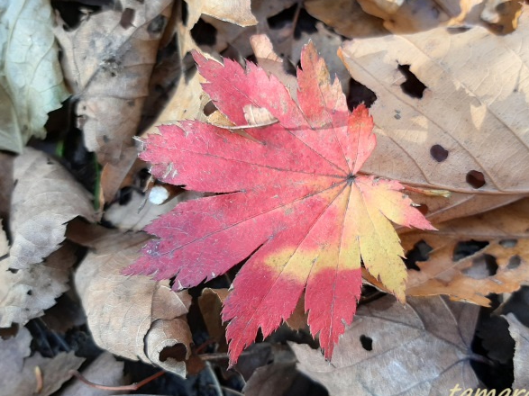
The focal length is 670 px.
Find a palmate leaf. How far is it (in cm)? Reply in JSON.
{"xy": [277, 203], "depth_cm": 18.5}
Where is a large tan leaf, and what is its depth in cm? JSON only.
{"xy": [475, 109], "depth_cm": 19.6}
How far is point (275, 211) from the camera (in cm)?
18.5
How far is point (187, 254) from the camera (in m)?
0.179
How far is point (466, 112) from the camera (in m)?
0.196
